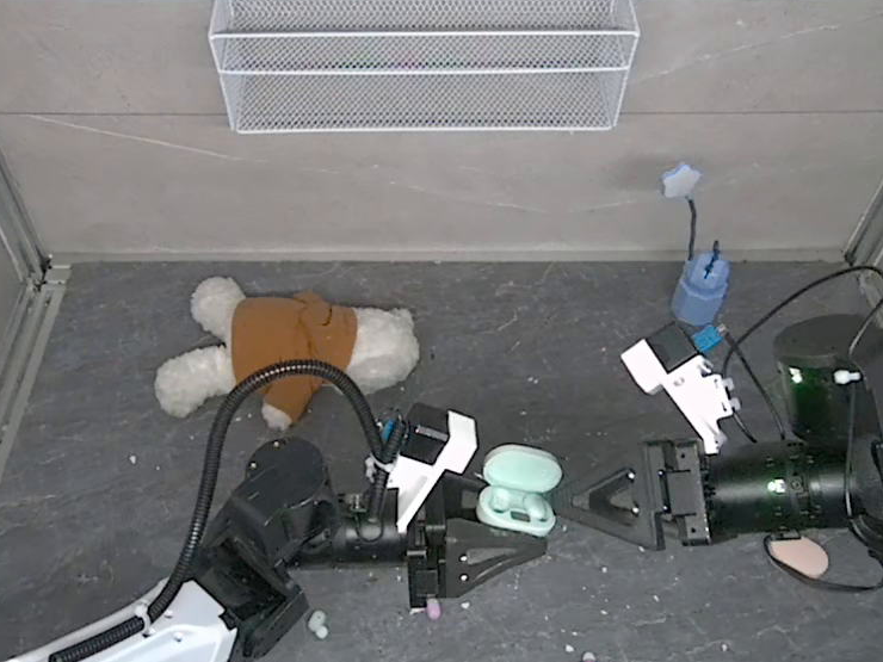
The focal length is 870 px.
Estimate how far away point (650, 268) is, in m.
1.222
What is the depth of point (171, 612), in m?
0.565
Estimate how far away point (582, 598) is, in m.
0.920
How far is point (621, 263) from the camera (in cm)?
123.2
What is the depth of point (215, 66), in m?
0.889
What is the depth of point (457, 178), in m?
1.166
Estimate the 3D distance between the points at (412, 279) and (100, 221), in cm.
44.8
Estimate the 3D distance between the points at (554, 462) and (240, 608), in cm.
24.9
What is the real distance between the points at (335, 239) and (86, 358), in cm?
37.6
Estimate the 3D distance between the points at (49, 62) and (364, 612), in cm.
72.7
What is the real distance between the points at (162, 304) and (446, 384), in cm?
40.5
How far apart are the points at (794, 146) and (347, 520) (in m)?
0.822
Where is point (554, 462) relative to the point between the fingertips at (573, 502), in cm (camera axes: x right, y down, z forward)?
-0.8, -2.4, 3.5
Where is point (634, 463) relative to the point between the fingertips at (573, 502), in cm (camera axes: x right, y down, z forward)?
2.3, -4.0, -8.0
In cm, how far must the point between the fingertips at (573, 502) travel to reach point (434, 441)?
11.3
